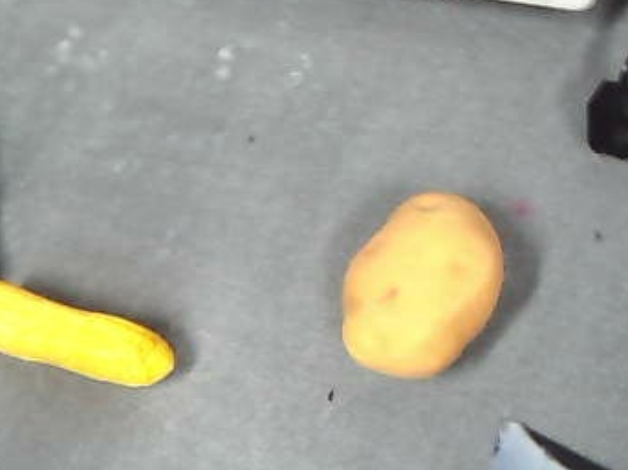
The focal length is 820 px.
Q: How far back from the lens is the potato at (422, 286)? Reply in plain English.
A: From the lens, the potato at (422, 286) is about 14.3 in away.
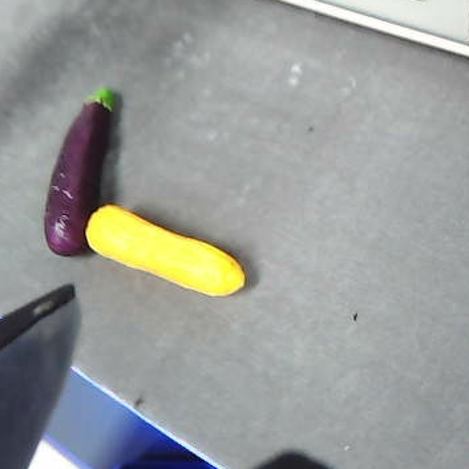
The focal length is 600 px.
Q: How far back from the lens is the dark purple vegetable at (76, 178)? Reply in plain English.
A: From the lens, the dark purple vegetable at (76, 178) is about 19.0 in away.
